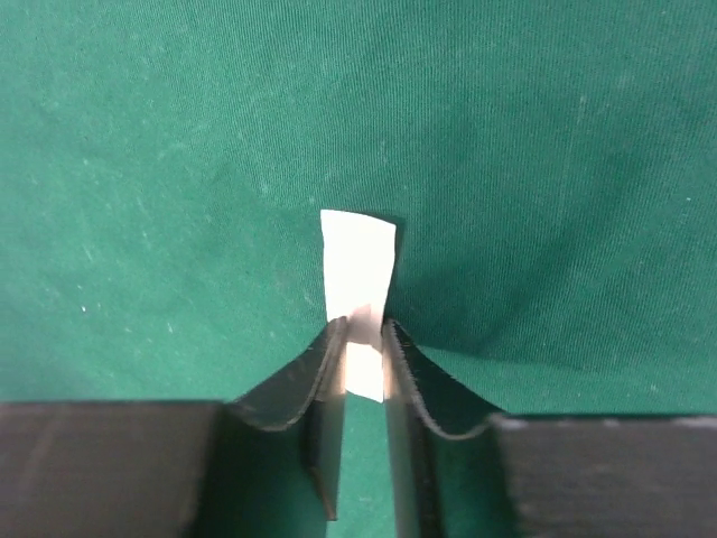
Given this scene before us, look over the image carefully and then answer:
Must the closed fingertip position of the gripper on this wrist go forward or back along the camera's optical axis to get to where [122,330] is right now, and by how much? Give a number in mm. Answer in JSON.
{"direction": "forward", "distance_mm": 46}

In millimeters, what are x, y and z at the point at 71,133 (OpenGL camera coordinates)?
(-101, 48, -148)

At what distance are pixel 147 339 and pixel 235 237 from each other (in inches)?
3.15

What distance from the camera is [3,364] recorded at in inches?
9.67

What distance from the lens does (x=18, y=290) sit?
0.671ft

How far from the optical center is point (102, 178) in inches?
6.04

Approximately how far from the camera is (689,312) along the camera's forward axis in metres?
0.116

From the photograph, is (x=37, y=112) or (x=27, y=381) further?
(x=27, y=381)

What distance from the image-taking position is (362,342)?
0.502 feet

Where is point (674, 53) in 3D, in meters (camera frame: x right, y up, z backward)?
(0.063, 0.046, -0.090)

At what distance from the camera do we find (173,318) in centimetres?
18.1

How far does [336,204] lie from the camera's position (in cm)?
13.1

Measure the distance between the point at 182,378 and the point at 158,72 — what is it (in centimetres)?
13.2

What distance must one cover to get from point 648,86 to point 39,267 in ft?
0.749

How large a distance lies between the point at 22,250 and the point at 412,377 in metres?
0.187

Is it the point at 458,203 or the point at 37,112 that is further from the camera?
the point at 37,112

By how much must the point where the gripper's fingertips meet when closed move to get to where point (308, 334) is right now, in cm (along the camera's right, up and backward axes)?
(-2.0, -0.4, -1.3)

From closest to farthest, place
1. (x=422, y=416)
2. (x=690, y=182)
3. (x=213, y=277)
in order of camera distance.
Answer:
(x=422, y=416)
(x=690, y=182)
(x=213, y=277)

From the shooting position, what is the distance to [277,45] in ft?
0.369

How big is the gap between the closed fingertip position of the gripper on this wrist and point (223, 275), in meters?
0.055

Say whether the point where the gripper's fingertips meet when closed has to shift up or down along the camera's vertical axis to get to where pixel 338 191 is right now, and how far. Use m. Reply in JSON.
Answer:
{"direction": "up", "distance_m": 0.043}

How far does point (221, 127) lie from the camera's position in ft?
0.425

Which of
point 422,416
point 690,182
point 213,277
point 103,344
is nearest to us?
point 422,416

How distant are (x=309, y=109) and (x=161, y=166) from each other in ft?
0.189

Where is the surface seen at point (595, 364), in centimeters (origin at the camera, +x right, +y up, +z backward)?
(6.9, -2.7, -13.3)

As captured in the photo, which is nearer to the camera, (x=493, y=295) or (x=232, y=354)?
(x=493, y=295)

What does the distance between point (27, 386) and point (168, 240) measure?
171 millimetres
